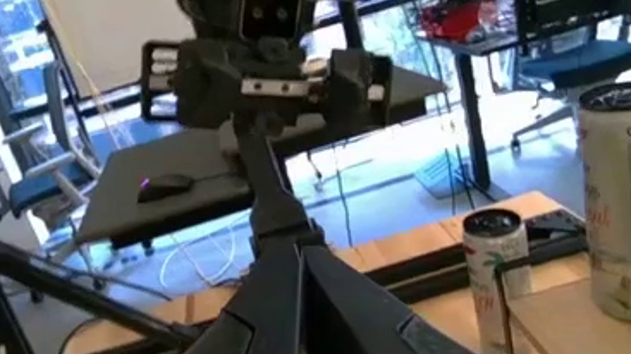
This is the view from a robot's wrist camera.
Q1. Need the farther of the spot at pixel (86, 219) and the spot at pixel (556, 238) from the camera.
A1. the spot at pixel (86, 219)

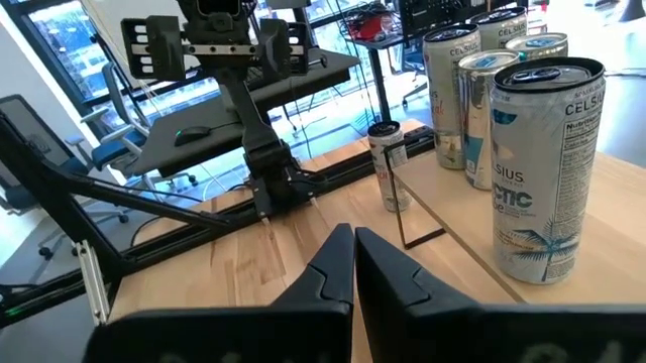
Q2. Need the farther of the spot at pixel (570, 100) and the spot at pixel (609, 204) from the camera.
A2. the spot at pixel (609, 204)

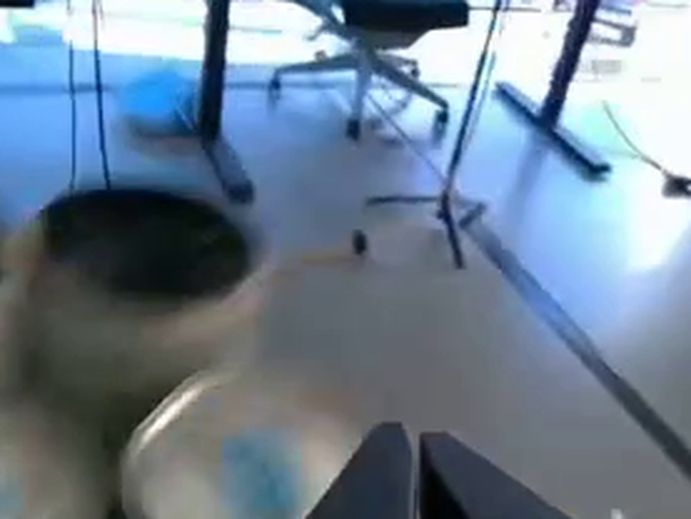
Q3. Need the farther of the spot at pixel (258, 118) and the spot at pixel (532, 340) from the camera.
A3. the spot at pixel (258, 118)

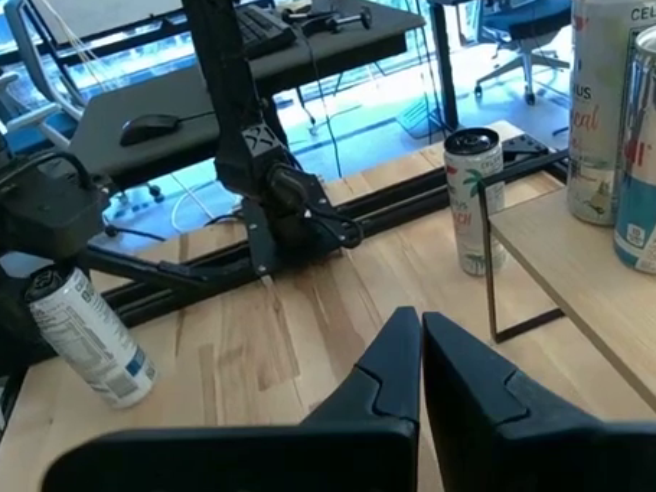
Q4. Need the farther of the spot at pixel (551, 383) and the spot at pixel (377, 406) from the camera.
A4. the spot at pixel (551, 383)

